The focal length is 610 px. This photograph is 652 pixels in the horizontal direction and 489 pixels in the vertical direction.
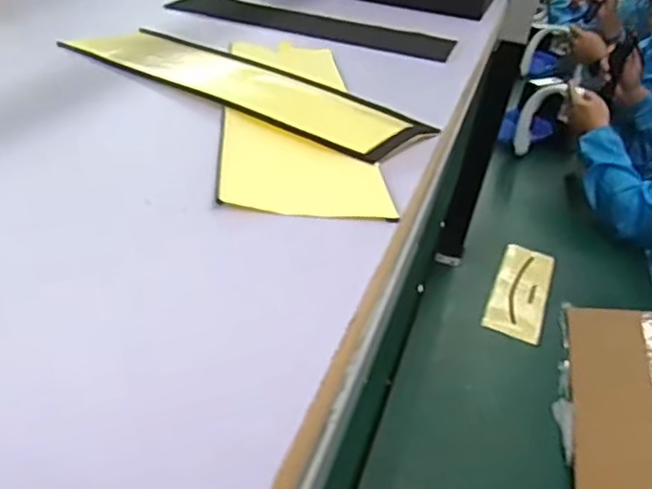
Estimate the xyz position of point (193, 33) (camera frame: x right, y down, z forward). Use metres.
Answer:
(-0.127, -0.201, 0.573)

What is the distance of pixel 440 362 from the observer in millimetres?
935

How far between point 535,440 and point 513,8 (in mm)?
619

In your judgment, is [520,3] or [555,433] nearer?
[555,433]

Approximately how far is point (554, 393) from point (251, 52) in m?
0.667

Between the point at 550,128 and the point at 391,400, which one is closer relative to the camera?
the point at 391,400

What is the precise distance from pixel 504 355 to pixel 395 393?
20.1 cm

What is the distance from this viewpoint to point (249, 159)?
0.334 metres

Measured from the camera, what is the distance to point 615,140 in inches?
55.16

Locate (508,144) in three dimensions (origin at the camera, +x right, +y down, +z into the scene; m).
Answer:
(0.482, -0.266, 1.678)

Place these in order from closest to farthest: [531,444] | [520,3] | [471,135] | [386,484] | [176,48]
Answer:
1. [176,48]
2. [386,484]
3. [531,444]
4. [520,3]
5. [471,135]

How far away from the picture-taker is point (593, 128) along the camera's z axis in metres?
1.443

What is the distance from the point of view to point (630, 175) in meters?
1.325

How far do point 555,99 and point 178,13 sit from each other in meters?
1.313

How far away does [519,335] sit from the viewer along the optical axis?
3.296ft

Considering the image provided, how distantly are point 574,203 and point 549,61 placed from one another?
118.6 centimetres

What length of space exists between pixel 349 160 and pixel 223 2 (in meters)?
0.399

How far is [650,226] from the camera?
4.224 feet

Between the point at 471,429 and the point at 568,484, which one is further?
the point at 471,429

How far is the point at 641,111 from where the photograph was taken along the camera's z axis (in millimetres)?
1673

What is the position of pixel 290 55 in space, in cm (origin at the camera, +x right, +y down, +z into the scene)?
(-3.1, -16.2, 52.1)

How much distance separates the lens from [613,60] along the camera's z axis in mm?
1604

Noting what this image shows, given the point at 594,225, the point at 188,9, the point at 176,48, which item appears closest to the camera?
the point at 176,48
